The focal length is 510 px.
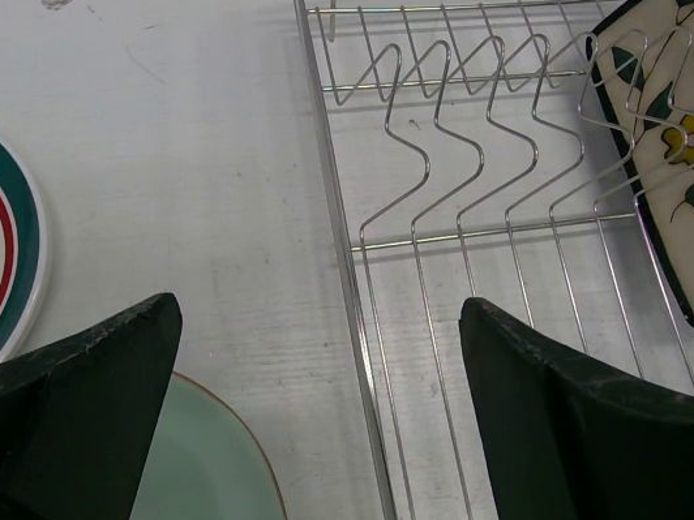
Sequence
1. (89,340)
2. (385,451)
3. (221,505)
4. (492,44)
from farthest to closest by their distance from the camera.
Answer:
(492,44), (385,451), (221,505), (89,340)

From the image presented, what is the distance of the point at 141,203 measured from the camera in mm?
315

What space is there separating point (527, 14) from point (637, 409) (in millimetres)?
401

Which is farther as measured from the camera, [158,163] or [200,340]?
[158,163]

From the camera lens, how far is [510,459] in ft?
0.352

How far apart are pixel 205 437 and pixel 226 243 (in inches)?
4.48

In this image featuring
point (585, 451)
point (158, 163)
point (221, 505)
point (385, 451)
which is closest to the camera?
point (585, 451)

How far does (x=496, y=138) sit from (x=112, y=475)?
12.77 inches

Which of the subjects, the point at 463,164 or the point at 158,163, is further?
the point at 463,164

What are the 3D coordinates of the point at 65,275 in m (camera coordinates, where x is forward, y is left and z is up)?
(0.297, 0.166, -0.009)

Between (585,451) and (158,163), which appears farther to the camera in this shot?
(158,163)

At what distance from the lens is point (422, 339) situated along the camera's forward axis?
0.314 meters

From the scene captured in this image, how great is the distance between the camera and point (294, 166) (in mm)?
335

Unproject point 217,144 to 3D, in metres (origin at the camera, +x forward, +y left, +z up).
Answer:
(0.333, 0.085, 0.076)

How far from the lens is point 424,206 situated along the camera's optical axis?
0.339 metres

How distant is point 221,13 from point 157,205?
0.153 meters

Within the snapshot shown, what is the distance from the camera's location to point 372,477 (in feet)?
0.946

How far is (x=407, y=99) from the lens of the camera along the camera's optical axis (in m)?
0.360

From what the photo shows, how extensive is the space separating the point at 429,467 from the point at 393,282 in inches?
4.31

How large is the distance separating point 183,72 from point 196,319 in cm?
17.1

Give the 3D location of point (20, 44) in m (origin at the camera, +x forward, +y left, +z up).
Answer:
(0.335, 0.221, 0.146)

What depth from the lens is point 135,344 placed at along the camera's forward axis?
11.8 centimetres

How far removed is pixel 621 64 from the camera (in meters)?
0.337
